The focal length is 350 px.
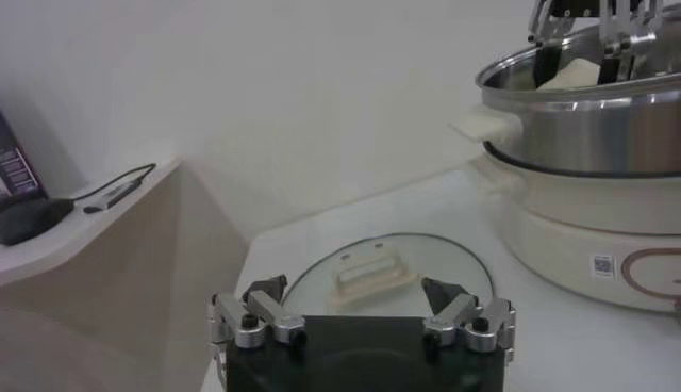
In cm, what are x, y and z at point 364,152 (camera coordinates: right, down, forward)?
(4.3, -8.7, 68.1)

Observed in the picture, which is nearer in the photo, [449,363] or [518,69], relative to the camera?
[449,363]

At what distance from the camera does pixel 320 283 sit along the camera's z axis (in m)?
0.51

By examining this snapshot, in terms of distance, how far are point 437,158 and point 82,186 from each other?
27.84 inches

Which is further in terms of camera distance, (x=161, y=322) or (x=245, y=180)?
(x=161, y=322)

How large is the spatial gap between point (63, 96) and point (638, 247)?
0.84 m

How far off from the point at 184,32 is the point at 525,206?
57.9cm

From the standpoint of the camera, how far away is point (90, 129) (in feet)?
2.11

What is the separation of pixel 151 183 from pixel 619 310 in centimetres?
63.5

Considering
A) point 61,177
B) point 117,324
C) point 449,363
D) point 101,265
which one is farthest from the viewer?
point 117,324

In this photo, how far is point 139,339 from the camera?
85.2cm

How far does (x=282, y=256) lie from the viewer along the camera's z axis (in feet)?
2.04

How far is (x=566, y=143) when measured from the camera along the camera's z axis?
0.28 metres

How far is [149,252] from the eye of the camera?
75.4 cm

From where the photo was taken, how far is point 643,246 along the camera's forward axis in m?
0.29

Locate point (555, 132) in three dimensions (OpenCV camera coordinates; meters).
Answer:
(0.176, -0.053, 0.285)

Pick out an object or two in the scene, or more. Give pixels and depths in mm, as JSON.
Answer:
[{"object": "cover", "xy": [427, 266], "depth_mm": 475}, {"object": "steamer", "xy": [596, 117], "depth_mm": 258}]

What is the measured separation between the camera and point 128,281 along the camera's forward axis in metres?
0.78
